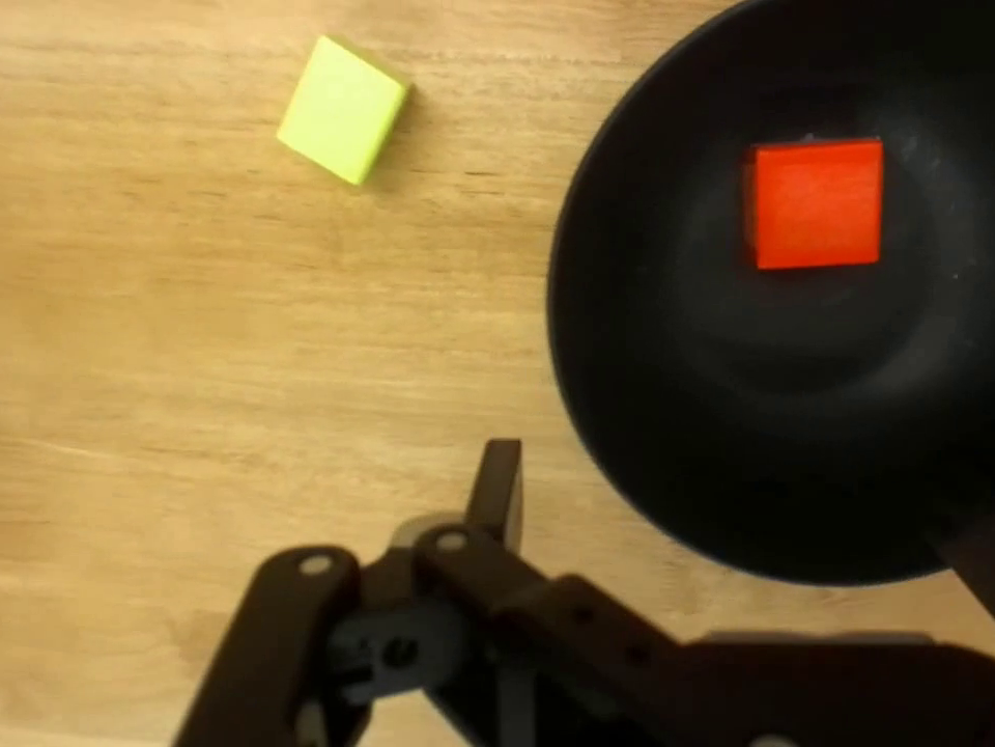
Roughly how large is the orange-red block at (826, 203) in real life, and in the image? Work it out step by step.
Real span ≈ 3.9 cm
Edges: (751, 209), (881, 200)
Span in the image = √((881 − 751)² + (209 − 200)²) = 130 px
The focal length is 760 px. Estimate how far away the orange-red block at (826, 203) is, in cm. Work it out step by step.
Distance from the camera = focal length × real span ÷ span in the image = 760 × 3.9 ÷ 130 = 22.8 cm
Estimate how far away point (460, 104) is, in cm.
25.3
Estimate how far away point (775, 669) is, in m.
0.090
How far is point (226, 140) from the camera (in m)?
0.261
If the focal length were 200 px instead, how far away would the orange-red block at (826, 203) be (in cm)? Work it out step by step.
Distance from the camera = focal length × real span ÷ span in the image = 200 × 3.9 ÷ 130 = 6.0 cm
